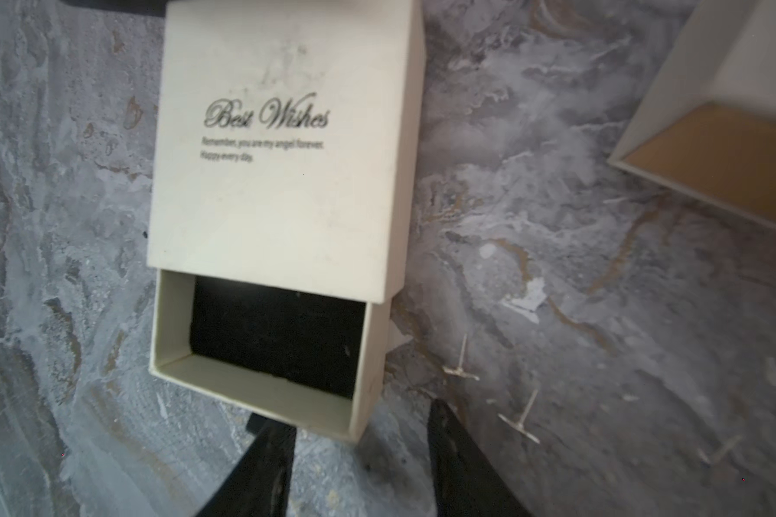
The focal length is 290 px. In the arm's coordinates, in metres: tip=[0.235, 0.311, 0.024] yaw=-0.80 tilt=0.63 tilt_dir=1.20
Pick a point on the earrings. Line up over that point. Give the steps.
Earrings: at (461, 372)
Spot straight below the gripper: (374, 407)
Error right in the picture ≈ 0.030 m
Error up in the picture ≈ 0.014 m
Picture right, in the arm's axes = (cos(yaw), sin(yaw)) = (cos(-0.80), sin(-0.80)) = (0.697, -0.717)
Picture up, in the arm's axes = (-sin(yaw), cos(yaw)) = (0.717, 0.697)
Move = error right * picture right + error up * picture up = 0.030 * (0.697, -0.717) + 0.014 * (0.717, 0.697) = (0.031, -0.012) m
New position = tip + move = (0.235, 0.311) + (0.031, -0.012) = (0.266, 0.299) m
Distance to move = sqrt(0.031^2 + (-0.012)^2) = 0.033 m
Lined up already (within 0.02 m)? 0.033 >= 0.02, so no
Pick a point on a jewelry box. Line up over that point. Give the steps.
Jewelry box: at (280, 169)
Spot straight below the gripper: (374, 407)
Error right in the picture ≈ -0.022 m
Error up in the picture ≈ 0.074 m
Picture right, in the arm's axes = (cos(yaw), sin(yaw)) = (cos(-0.80), sin(-0.80)) = (0.697, -0.717)
Picture up, in the arm's axes = (-sin(yaw), cos(yaw)) = (0.717, 0.697)
Move = error right * picture right + error up * picture up = -0.022 * (0.697, -0.717) + 0.074 * (0.717, 0.697) = (0.038, 0.067) m
New position = tip + move = (0.235, 0.311) + (0.038, 0.067) = (0.273, 0.378) m
Distance to move = sqrt(0.038^2 + 0.067^2) = 0.077 m
Lined up already (within 0.02 m)? 0.077 >= 0.02, so no
